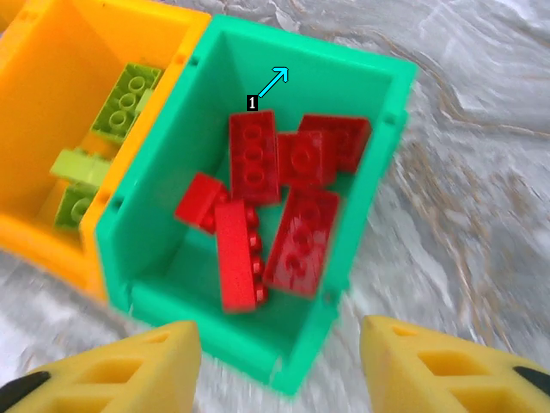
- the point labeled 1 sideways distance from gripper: Right 0.005 metres
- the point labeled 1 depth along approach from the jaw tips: 0.141 metres
